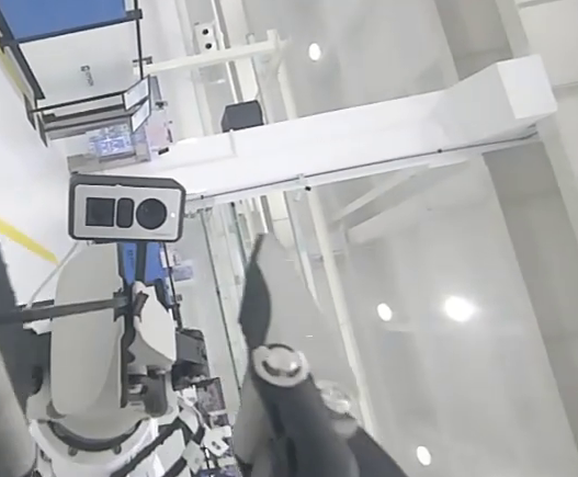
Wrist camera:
Roughly how far is the spot at (151, 19) from the spot at (534, 79) in the actual scene?
around 2.98 meters

Roughly how far is the spot at (4, 12) from the spot at (104, 45) in the actual scene?
around 0.66 meters

Roughly how far is the spot at (9, 30) from the spot at (203, 19) in the actual scene?
around 2.70 meters

How much further from the camera does the spot at (151, 19) appear to be than the spot at (534, 79)?
around 1.01 meters

is the spot at (4, 12) behind the spot at (203, 19) depth-wise
Write 1 for yes and 0 for no.
0

Depth-wise, the spot at (9, 30) or the spot at (104, 45): which comes first?
the spot at (9, 30)

The spot at (535, 405) is how far from the camera?
around 4.02 meters

